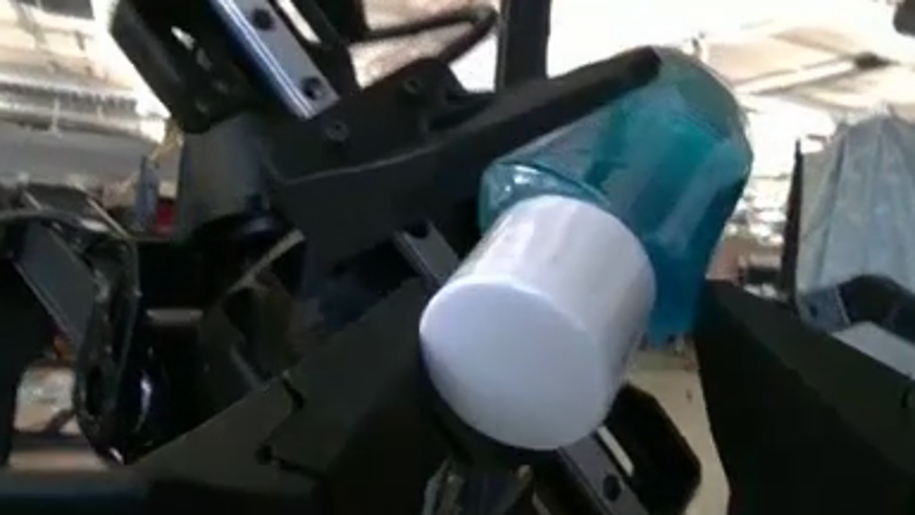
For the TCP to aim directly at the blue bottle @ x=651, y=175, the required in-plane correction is 0.4 inches right and 0.8 inches up.
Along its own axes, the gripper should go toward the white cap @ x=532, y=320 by 0.3 inches left and 0.5 inches up.
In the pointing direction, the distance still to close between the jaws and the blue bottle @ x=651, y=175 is 0.3 inches.
